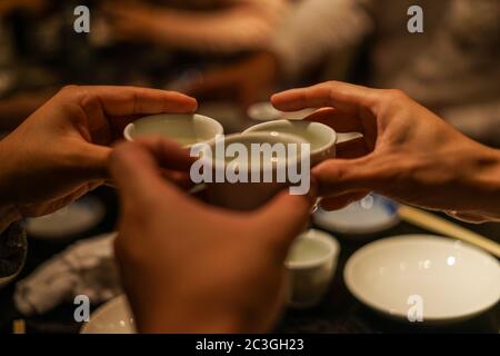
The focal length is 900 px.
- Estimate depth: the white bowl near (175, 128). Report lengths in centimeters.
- 56.6 cm
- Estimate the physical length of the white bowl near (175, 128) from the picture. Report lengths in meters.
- 0.061 m
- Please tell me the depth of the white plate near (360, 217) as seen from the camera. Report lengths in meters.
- 0.718 m
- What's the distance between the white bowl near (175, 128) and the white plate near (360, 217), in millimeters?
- 212 mm
